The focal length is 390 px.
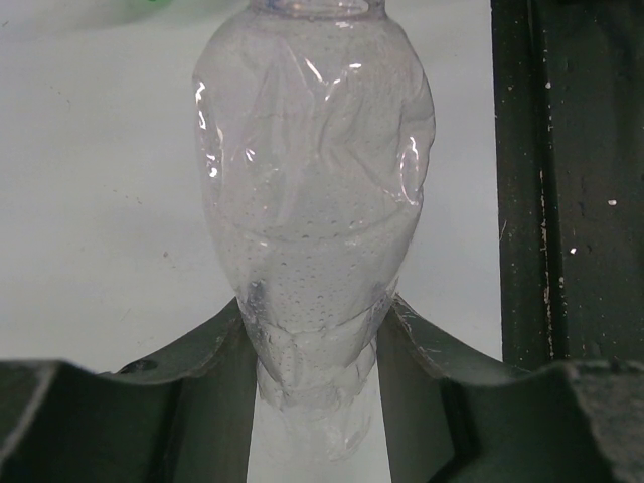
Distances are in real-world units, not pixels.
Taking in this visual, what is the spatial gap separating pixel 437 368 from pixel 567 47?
0.288 meters

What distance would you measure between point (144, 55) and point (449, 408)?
0.429 m

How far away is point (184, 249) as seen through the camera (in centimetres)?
31.0

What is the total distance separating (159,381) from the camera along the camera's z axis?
2.40 inches

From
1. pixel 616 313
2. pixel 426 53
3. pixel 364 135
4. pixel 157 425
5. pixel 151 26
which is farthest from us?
pixel 151 26

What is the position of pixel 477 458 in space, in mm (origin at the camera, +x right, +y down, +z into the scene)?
(23, 32, 59)

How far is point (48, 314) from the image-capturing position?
1.081 feet

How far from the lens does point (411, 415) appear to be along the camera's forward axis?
88 millimetres

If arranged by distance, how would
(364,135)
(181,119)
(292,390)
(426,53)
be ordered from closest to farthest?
(364,135) → (292,390) → (426,53) → (181,119)

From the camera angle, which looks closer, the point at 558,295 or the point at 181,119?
the point at 558,295

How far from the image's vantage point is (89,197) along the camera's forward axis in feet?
1.154

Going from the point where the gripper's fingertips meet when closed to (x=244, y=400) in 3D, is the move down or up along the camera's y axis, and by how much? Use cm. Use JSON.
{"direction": "down", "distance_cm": 2.6}

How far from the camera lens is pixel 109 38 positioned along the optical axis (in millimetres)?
401

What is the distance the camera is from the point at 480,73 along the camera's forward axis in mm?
283

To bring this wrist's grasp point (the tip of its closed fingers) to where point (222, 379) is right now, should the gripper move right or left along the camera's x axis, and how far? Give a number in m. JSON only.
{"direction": "left", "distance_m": 0.021}

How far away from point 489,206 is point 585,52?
0.124m

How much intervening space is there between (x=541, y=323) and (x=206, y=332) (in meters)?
0.209

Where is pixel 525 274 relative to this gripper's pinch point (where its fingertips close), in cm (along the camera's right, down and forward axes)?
(12.5, 0.1, 9.1)

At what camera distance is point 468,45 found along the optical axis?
0.292 metres

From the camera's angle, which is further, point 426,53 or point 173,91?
point 173,91

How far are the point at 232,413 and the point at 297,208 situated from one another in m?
0.053

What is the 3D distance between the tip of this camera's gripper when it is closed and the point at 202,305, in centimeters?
17.2

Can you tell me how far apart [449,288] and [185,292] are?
19.3cm

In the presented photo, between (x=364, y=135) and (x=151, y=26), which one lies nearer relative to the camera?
(x=364, y=135)

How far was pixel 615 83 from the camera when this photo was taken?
0.252 metres

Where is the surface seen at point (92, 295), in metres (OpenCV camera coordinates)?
(-0.193, 0.042, 0.323)

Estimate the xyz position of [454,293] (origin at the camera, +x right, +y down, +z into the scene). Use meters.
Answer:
(0.082, 0.031, 0.249)
